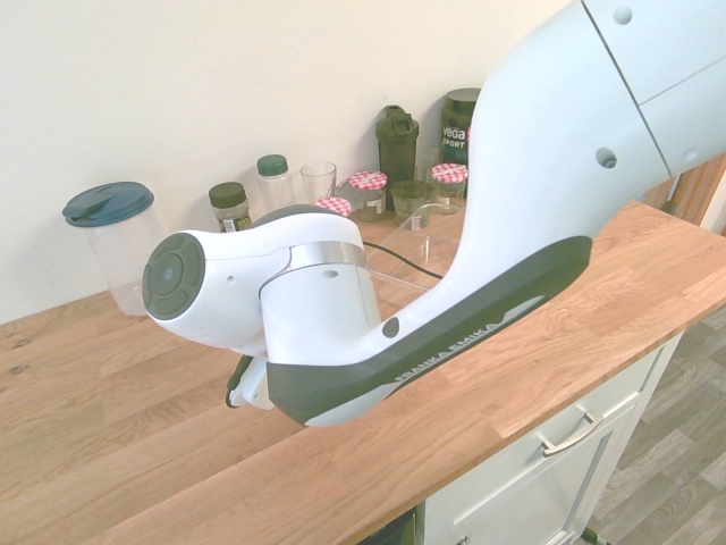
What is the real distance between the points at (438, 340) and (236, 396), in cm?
29.8
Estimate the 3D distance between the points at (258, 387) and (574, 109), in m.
0.405
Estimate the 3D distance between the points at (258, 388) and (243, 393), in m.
0.016
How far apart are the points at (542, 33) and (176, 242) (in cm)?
28.0
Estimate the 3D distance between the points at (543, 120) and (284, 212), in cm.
22.1
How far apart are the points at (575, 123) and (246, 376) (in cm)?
40.0
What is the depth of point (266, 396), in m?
0.513
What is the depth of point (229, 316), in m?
0.353
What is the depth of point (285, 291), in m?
0.343
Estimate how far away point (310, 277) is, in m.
0.340
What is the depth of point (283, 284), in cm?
34.6
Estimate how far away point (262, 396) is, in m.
0.506
